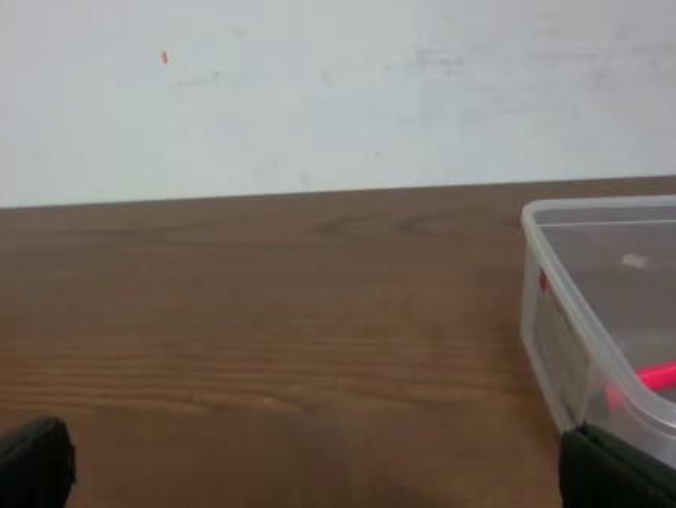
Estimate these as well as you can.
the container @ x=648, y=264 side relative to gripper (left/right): right
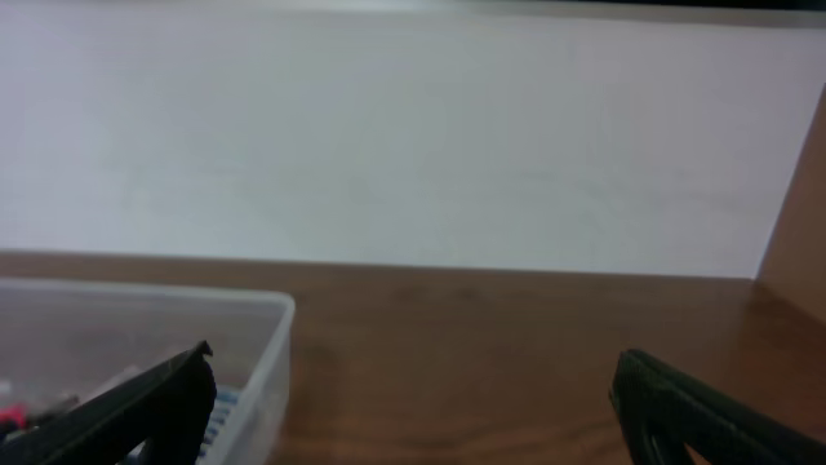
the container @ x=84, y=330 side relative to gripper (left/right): left
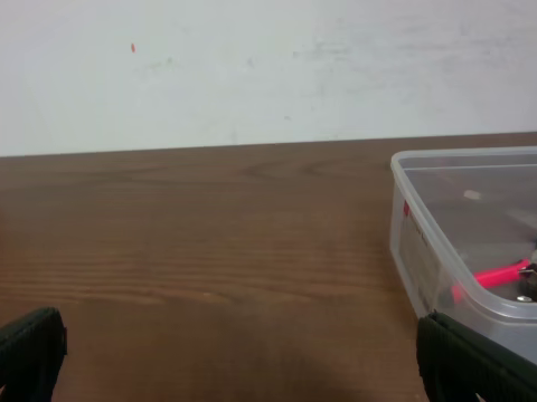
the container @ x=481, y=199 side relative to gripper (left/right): right
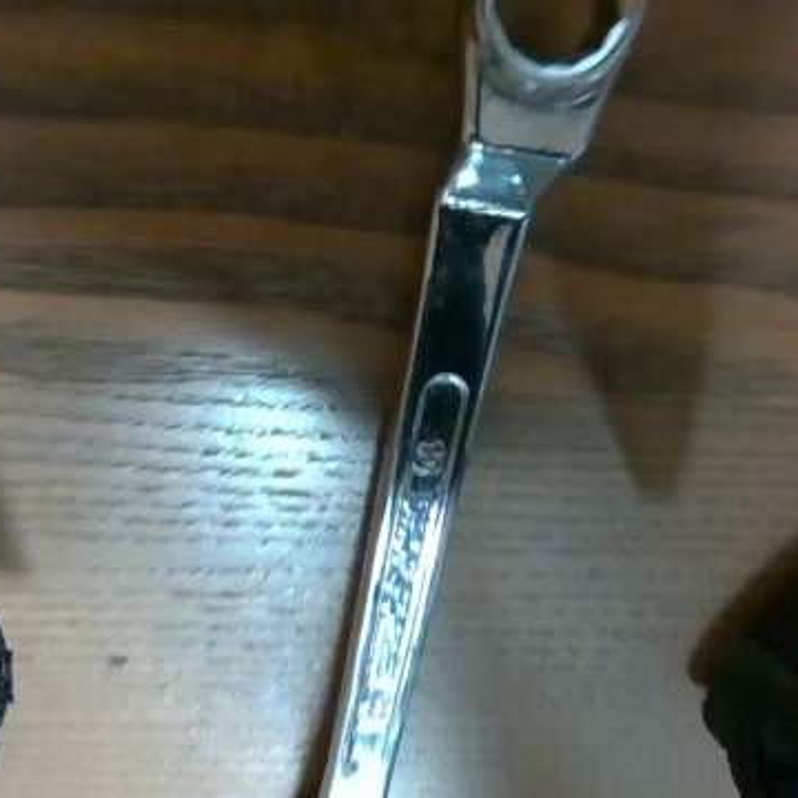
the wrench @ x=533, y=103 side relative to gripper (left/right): right
